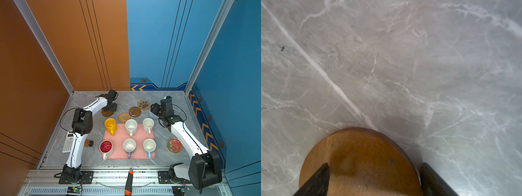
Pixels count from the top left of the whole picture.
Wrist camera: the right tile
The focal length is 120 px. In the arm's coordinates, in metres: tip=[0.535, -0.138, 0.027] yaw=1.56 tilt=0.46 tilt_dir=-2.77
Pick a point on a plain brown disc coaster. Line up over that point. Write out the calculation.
Plain brown disc coaster: pixel (365, 164)
Where the gripper would land: (373, 171)
Gap right in the image ≈ -0.005 m
Gap up in the image ≈ 0.009 m
Image right, in the arm's axes = (cos(yaw), sin(yaw)) = (cos(1.56), sin(1.56)) = (0.011, 1.000)
Image up, in the arm's axes = (-sin(yaw), cos(yaw)) = (-1.000, 0.011)
Move = gap right × image right + gap up × image up = -0.005 × (0.011, 1.000) + 0.009 × (-1.000, 0.011) = (-0.009, -0.005) m
Goal = tip + move = (0.535, -0.138) + (-0.009, -0.005) = (0.526, -0.143) m
Length of the move = √((-0.009)² + (-0.005)²) = 0.010 m
Lined up before the move (within 0.02 m)? 0.010 < 0.02, so yes
